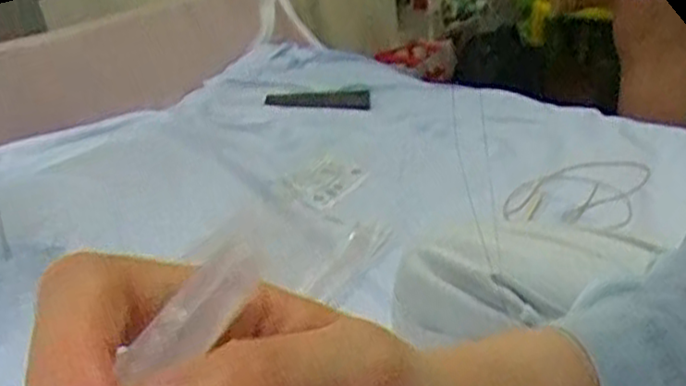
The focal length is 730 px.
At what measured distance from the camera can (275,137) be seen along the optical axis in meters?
0.98

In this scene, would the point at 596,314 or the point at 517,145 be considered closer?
the point at 596,314

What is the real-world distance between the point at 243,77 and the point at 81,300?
1.11 meters

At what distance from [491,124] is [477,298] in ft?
1.83

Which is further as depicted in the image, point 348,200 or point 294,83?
point 294,83

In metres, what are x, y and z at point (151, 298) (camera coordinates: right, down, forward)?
(-0.042, 0.023, 0.160)

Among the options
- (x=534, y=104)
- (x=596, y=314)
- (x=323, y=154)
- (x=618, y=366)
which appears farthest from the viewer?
(x=534, y=104)

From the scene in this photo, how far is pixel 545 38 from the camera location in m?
1.93

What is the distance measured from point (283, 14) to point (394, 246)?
0.70m

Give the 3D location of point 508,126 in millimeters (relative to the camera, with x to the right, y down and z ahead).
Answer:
(226, -91, 990)

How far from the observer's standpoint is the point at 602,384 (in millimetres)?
276

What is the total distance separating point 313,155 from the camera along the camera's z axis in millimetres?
922

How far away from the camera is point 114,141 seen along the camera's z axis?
102.9cm

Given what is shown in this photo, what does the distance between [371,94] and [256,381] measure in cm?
99.5

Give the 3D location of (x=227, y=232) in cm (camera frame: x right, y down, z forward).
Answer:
(-11.3, 3.9, 71.3)

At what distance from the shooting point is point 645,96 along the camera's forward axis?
1.34 m

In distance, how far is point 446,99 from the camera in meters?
1.08

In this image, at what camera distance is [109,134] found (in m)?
1.02

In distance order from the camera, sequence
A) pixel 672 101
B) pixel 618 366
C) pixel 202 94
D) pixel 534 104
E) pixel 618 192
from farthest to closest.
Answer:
pixel 672 101
pixel 202 94
pixel 534 104
pixel 618 192
pixel 618 366

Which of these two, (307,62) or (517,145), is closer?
(517,145)

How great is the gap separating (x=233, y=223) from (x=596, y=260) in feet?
1.26

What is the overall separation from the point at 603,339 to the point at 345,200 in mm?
555

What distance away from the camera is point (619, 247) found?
19.02 inches
